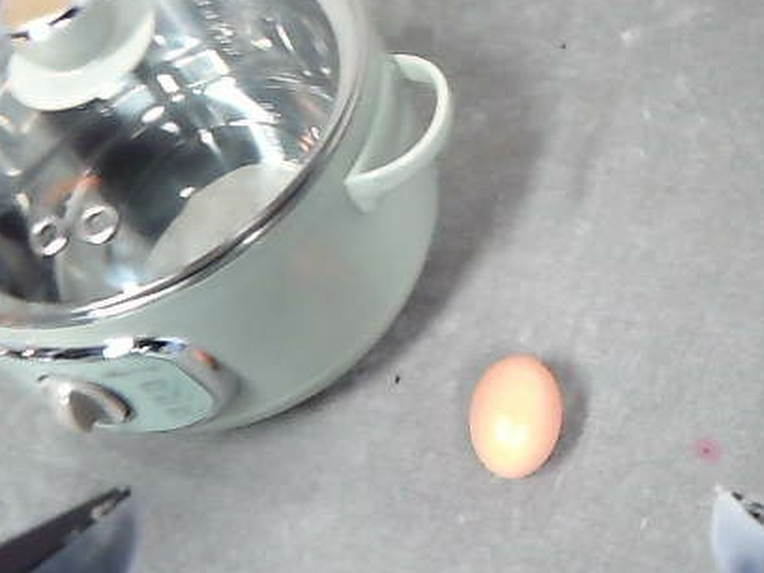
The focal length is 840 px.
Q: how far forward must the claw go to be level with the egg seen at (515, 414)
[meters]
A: 0.226 m
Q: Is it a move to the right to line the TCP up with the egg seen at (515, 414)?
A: Yes
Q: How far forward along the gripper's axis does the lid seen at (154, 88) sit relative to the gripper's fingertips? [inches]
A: 14.1 in
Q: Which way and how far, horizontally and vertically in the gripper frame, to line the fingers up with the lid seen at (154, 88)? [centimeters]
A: Left: 15.5 cm; up: 3.8 cm
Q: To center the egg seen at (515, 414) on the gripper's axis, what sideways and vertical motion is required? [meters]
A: Right: 0.032 m; down: 0.092 m
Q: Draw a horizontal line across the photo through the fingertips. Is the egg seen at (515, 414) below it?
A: No
